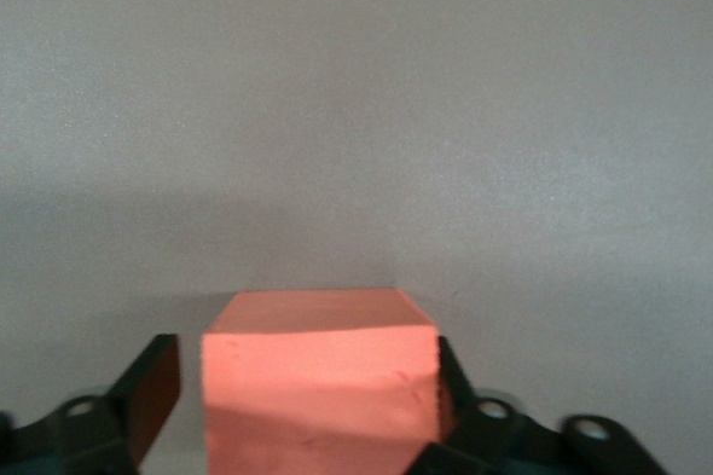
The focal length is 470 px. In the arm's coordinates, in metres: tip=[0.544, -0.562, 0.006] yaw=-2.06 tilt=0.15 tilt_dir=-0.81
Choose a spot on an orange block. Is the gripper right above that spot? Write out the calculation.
Orange block: pixel (319, 389)
Where the gripper would land: (300, 367)
Gap right in the picture ≈ 0.006 m
Gap up in the picture ≈ 0.011 m, ignoring height (the point only appears below the landing spot because of the viewpoint)
Picture right, in the arm's axes = (cos(yaw), sin(yaw)) = (cos(-2.06), sin(-2.06)) = (-0.470, -0.883)
Picture up, in the arm's axes = (-sin(yaw), cos(yaw)) = (0.883, -0.470)
Move = gap right × picture right + gap up × picture up = 0.006 × (-0.470, -0.883) + 0.011 × (0.883, -0.470) = (0.007, -0.010) m
Goal = tip + move = (0.544, -0.562) + (0.007, -0.010) = (0.551, -0.572) m
Distance to move = √(0.007² + (-0.010)²) = 0.012 m
Lined up (within 0.02 m)? 0.012 < 0.02, so yes
